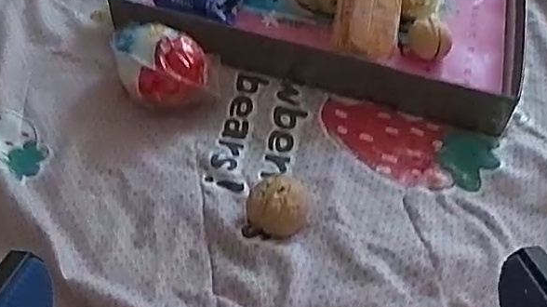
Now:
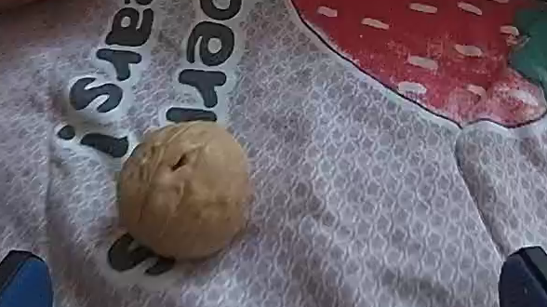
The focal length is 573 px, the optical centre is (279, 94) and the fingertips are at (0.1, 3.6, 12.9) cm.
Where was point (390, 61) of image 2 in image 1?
[373, 156]
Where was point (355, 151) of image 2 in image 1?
[355, 195]
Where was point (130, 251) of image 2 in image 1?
[251, 231]
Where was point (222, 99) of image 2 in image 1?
[289, 168]
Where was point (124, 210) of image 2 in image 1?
[251, 211]
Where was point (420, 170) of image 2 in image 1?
[385, 205]
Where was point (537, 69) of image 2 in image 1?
[449, 163]
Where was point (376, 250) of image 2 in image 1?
[364, 235]
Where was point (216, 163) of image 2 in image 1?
[296, 191]
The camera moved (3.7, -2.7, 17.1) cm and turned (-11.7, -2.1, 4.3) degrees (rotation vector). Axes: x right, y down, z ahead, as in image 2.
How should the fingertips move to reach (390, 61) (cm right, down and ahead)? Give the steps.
In image 1: (373, 156)
Lens distortion: too large to triangulate
Depth by eye ≈ 17.6 cm
Right of the camera = (x − centre x) × depth / focal length = (390 − 279) × 17.6 / 573 = 3.4 cm
Down from the camera = (y − centre y) × depth / focal length = (61 − 94) × 17.6 / 573 = -1.0 cm
From the fingertips = (right, down, depth) − fingertips = (3.4, -1.0, 17.6) − (0.1, 3.6, 12.9) = (3.3, -4.6, 4.7) cm
Between the fingers? no
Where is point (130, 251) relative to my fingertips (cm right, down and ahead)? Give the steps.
In image 1: (251, 231)
Lens distortion: small
With the camera's turn undone = (251, 231) rotated by (11.7, 2.1, -4.3) degrees = (278, 112)
Disparity in x = 278 − 130 = 148 px
Pixels from centre = 278 − 279 = -1 px
Depth = (focal length × move right − pixels from centre × move ahead) / disparity = (573 × 3.7 − (-1) × 17.1) / 148 = (2120.1 − (-17.1)) / 148 = 2137.2 / 148 = 14.4 cm
Right of the camera ≈ -4.0 cm
Down from the camera ≈ 4.2 cm
From the fingertips = (right, down, depth) − fingertips = (-4.0, 4.2, 14.4) − (0.1, 3.6, 12.9) = (-4.1, 0.6, 1.5) cm
Between the fingers? maybe
